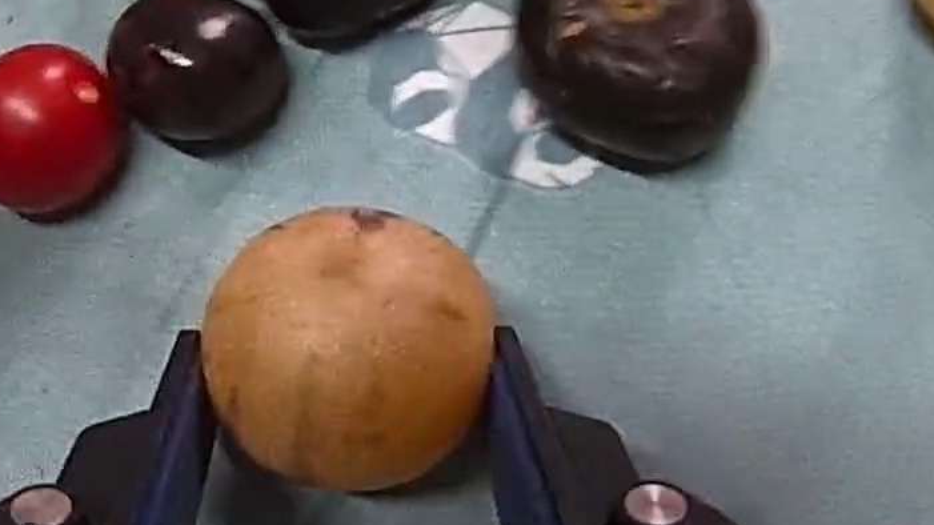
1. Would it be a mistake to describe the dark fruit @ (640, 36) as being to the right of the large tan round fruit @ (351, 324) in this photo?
No
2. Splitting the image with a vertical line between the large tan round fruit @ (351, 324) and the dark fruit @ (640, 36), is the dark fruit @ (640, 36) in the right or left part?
Right
